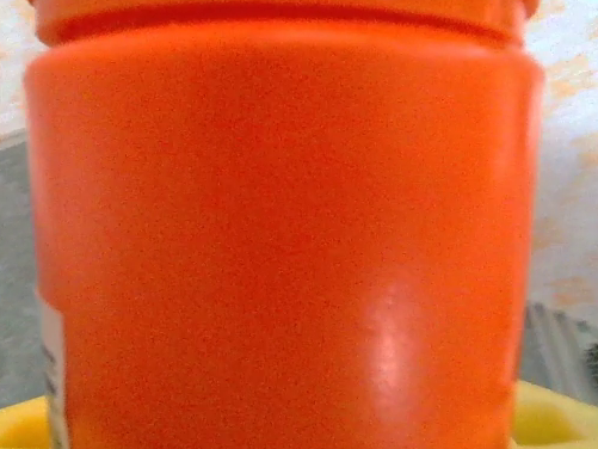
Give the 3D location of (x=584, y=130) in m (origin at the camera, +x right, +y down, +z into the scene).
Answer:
(0.331, -0.109, 0.554)

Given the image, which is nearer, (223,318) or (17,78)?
(223,318)

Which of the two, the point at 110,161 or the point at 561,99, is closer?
the point at 110,161

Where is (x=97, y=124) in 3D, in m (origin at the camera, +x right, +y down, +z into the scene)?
(-0.021, -0.010, 0.047)

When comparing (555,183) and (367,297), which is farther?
(555,183)

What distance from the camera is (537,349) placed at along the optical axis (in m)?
0.574

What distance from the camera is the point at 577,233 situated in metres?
0.605

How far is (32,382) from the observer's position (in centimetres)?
33.1

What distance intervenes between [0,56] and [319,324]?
2.202 ft

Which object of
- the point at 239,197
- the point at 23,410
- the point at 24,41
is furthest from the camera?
the point at 24,41

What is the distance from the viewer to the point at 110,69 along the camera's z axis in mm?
45

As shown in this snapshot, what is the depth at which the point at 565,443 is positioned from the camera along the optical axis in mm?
63

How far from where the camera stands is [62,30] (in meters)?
0.051

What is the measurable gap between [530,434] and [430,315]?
0.123 ft

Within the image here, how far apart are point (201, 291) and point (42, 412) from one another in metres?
0.046

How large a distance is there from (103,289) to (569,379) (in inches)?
23.93

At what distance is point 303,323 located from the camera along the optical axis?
0.153 ft

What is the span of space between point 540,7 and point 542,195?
22.0cm

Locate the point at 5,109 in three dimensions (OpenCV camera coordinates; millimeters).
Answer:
(-391, -153, 597)

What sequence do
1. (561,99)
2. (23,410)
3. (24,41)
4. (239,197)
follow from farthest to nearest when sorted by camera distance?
(24,41) → (561,99) → (23,410) → (239,197)

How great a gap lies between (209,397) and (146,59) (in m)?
0.034

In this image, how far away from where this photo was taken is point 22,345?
13.87 inches

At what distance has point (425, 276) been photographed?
4.9 cm
